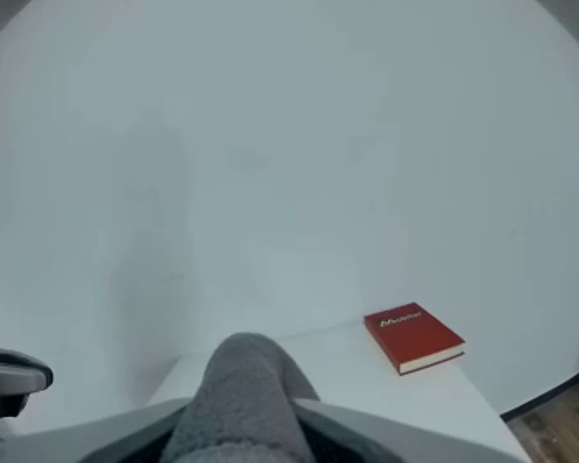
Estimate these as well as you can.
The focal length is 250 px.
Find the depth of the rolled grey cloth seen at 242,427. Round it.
5cm
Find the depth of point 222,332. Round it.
75cm
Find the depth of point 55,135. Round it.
68cm
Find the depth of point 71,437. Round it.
4cm
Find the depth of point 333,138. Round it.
71cm
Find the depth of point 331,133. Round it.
71cm
